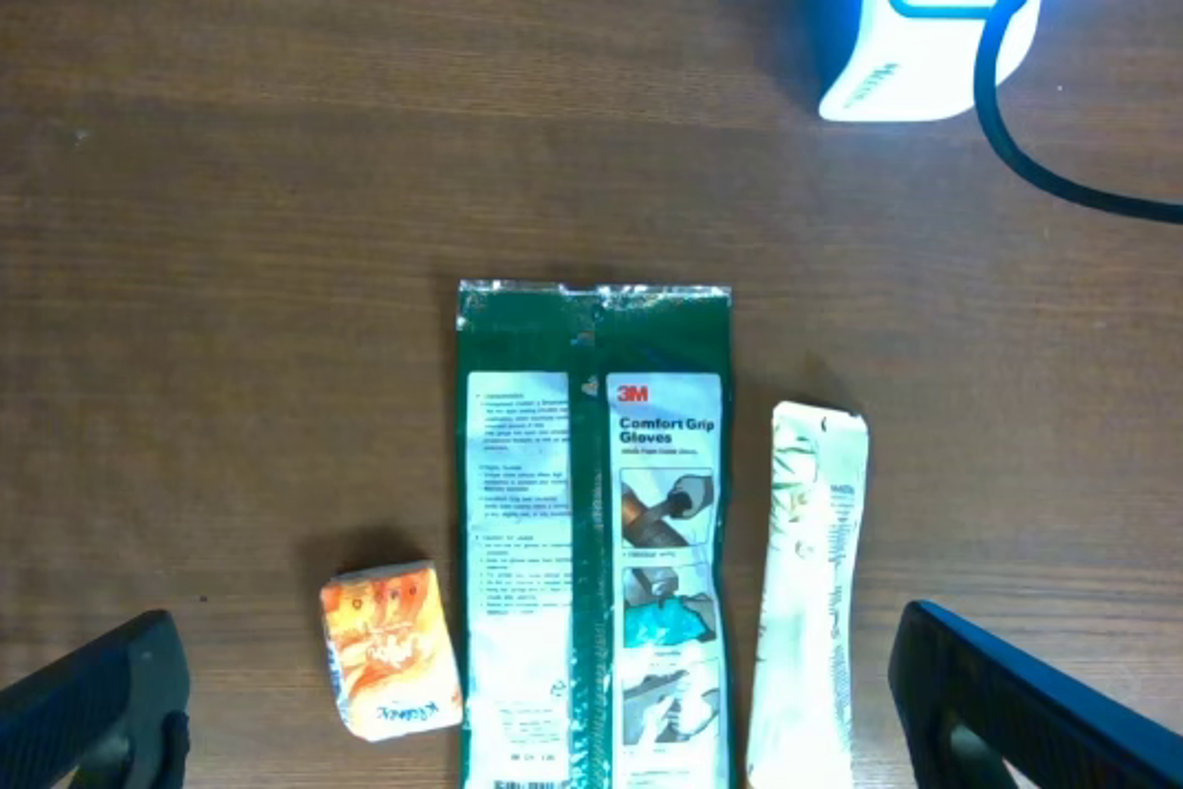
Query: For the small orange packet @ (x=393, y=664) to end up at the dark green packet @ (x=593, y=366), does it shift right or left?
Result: Right.
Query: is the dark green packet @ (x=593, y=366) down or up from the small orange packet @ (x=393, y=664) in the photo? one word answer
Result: Up.
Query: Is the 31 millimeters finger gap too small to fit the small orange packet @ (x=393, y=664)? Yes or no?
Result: Yes.
